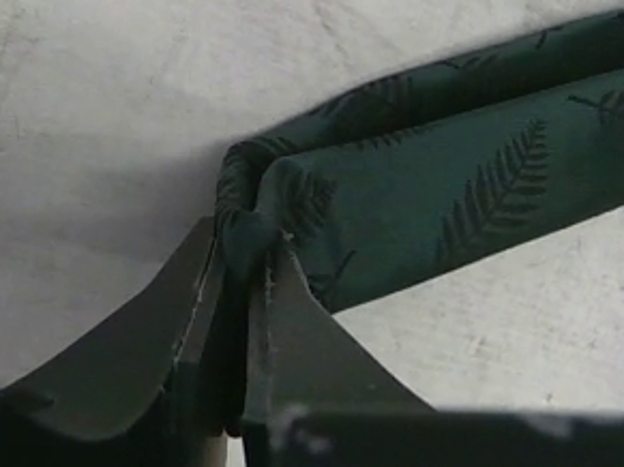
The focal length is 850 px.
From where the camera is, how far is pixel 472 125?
18.5 centimetres

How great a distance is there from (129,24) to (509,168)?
0.289 feet

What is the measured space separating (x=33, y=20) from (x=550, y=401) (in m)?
0.180

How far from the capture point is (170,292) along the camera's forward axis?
10.7cm

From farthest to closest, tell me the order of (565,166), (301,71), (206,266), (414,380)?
1. (414,380)
2. (565,166)
3. (301,71)
4. (206,266)

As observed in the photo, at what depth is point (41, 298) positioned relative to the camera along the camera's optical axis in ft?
0.508

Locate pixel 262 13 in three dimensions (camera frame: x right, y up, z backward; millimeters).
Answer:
(-10, 43, -162)

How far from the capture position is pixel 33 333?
0.156 metres

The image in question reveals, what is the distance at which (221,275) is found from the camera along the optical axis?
0.378ft

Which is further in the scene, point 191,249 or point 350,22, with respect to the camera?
point 350,22

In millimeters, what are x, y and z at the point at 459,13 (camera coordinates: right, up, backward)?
(34, 50, -189)

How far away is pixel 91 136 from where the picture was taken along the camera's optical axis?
15.0 cm

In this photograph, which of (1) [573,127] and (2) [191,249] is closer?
(2) [191,249]

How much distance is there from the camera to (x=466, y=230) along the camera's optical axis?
0.185 m

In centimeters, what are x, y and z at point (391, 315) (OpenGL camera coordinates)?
(1.9, -1.9, -20.5)

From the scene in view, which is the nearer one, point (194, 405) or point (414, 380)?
point (194, 405)

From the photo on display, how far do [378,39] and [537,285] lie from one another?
0.089 meters

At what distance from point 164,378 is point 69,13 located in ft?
0.274

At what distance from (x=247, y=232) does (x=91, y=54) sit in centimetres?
4.4

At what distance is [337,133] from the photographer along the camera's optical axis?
17.8cm

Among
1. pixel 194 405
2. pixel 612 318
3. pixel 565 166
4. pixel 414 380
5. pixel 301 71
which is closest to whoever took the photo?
pixel 194 405

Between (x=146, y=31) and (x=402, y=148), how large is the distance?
0.189ft

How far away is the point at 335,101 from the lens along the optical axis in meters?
0.177
